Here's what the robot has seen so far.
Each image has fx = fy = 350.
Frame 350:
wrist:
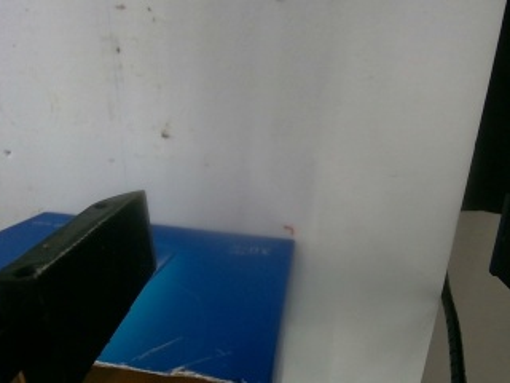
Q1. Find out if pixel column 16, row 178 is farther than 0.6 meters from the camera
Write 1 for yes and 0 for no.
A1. 0

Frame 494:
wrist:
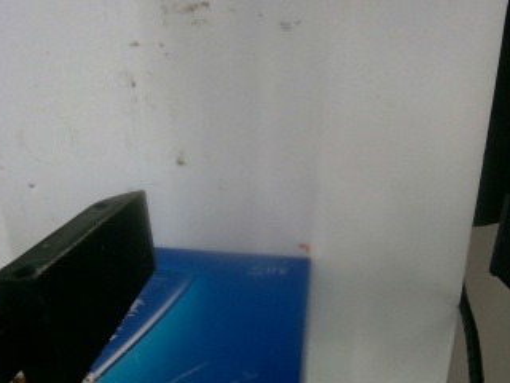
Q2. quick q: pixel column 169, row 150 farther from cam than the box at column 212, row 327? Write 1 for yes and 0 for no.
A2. 1

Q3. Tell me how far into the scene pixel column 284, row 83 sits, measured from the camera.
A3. approx. 0.281 meters

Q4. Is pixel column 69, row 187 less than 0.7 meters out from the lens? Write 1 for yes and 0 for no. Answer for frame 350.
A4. 1

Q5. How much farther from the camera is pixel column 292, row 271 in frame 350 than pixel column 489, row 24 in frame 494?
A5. 0.087 meters

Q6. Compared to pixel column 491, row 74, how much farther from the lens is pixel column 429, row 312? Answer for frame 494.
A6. approx. 0.066 meters

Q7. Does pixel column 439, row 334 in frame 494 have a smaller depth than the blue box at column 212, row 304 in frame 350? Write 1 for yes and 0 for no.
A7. 0

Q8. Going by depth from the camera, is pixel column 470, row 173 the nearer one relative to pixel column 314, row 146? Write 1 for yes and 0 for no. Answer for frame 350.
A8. 0

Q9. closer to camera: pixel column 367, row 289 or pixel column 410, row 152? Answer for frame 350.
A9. pixel column 410, row 152

